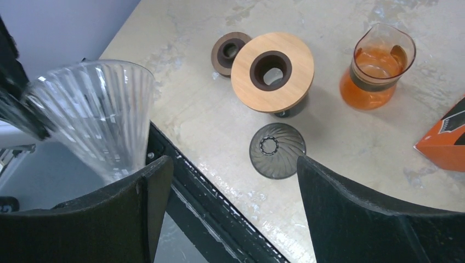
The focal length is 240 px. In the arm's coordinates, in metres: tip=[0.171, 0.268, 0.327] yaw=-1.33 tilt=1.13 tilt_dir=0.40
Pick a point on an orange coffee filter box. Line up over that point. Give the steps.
Orange coffee filter box: at (441, 145)
Where the gripper would land: (293, 176)
Offset right in the picture ~ 0.207 m
Offset up in the picture ~ 0.035 m
Picture right, in the arm's axes = (cos(yaw), sin(yaw)) = (cos(-1.33), sin(-1.33)) = (0.238, -0.971)
Picture up, in the arm's axes = (-sin(yaw), cos(yaw)) = (0.971, 0.238)
Move = offset right * picture right + offset up * picture up = 0.207 * (0.238, -0.971) + 0.035 * (0.971, 0.238) = (0.083, -0.193) m
Goal = tip + move = (0.171, 0.268) + (0.083, -0.193) = (0.254, 0.075) m
Length of the move = sqrt(0.083**2 + (-0.193)**2) = 0.210 m
Lined up already (within 0.02 m)? 0.210 >= 0.02, so no
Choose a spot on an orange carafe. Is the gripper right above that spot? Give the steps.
Orange carafe: at (385, 50)
Where the gripper would land: (293, 176)
Offset right in the picture ~ 0.152 m
Offset up in the picture ~ 0.175 m
Picture right, in the arm's axes = (cos(yaw), sin(yaw)) = (cos(-1.33), sin(-1.33)) = (0.238, -0.971)
Picture up, in the arm's axes = (-sin(yaw), cos(yaw)) = (0.971, 0.238)
Move = offset right * picture right + offset up * picture up = 0.152 * (0.238, -0.971) + 0.175 * (0.971, 0.238) = (0.206, -0.106) m
Goal = tip + move = (0.171, 0.268) + (0.206, -0.106) = (0.377, 0.162) m
Length of the move = sqrt(0.206**2 + (-0.106)**2) = 0.232 m
Lined up (within 0.02 m)? 0.232 >= 0.02, so no
